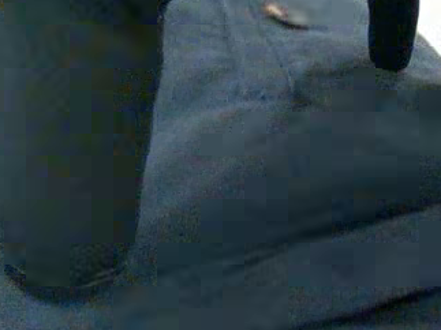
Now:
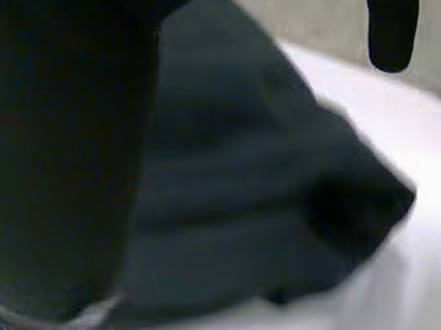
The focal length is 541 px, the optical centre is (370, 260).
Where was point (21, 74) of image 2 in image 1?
on the gripper
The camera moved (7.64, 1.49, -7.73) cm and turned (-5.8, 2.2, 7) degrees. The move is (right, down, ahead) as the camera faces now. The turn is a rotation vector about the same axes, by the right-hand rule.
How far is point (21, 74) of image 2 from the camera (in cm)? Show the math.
In image 1: it moves with the camera, so can't triangulate
Depth ≈ 6.1 cm
